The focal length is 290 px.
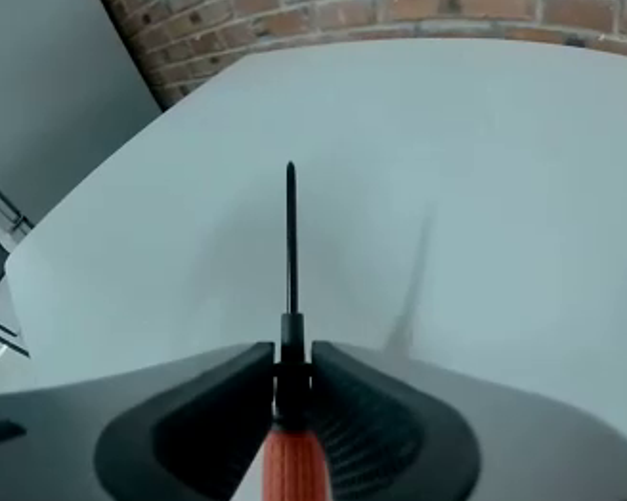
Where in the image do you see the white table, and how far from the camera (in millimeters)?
(536, 203), 167 millimeters

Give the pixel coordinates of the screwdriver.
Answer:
(291, 490)

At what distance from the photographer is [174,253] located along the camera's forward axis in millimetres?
220

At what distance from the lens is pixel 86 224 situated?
0.923 ft

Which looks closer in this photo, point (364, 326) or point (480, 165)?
point (364, 326)

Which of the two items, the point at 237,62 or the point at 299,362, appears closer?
the point at 299,362

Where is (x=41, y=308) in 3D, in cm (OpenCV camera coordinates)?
(-26.3, 6.9, 21.7)

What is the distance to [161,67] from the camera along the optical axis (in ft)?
2.225

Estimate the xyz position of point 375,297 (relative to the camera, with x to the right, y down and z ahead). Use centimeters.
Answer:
(3.5, 2.7, 16.2)

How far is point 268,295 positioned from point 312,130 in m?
0.183

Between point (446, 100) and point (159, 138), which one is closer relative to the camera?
point (446, 100)

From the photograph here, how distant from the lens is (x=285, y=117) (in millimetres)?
310

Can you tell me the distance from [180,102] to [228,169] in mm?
297

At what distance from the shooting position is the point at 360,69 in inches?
13.65

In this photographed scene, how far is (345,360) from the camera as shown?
98 mm

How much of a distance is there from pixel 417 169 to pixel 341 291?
11.6 centimetres

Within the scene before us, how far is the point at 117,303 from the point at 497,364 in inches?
9.96

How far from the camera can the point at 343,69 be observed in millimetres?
359

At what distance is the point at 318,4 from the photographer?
39.0 cm
